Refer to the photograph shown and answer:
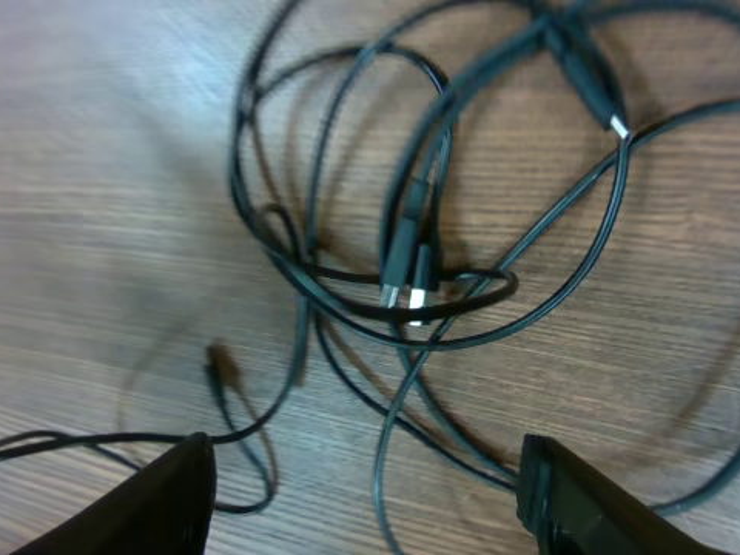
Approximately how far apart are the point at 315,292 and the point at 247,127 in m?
0.073

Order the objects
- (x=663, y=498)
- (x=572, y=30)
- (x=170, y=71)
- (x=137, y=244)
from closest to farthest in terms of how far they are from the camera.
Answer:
(x=572, y=30), (x=663, y=498), (x=170, y=71), (x=137, y=244)

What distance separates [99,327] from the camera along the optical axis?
26.0cm

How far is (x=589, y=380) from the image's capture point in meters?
0.180

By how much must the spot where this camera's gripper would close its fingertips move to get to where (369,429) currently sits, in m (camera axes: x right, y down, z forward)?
(-0.001, 0.032, 0.123)

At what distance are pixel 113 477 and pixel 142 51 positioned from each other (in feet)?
0.754

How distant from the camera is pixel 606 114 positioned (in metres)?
0.156

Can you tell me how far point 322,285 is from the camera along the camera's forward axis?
209 mm

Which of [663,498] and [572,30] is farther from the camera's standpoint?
[663,498]

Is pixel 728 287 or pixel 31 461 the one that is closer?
pixel 728 287

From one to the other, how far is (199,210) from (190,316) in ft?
0.170

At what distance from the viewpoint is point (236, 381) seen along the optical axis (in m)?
0.237

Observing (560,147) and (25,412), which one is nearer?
(560,147)

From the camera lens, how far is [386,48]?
177 mm

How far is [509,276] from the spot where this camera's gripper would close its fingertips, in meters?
0.105

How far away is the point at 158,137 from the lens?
21.9cm

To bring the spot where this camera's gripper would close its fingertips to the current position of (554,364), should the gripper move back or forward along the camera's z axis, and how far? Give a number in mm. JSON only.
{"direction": "forward", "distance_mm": 89}

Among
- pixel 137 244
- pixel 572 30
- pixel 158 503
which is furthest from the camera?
pixel 137 244

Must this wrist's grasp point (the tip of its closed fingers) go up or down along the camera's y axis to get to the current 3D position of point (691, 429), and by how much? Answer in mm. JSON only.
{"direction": "down", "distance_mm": 19}

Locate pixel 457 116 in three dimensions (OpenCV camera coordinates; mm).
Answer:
(30, -56, 174)

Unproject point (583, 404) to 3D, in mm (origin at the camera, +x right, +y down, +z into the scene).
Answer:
(79, 47, 183)

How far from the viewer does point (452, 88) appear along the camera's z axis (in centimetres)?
17.3

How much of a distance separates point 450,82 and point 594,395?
0.123 metres

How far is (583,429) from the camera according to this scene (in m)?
0.186

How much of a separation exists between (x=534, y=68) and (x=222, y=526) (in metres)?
0.262

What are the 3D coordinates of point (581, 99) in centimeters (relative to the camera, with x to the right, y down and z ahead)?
(6.8, -5.7, 15.9)

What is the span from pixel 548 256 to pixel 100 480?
0.916ft
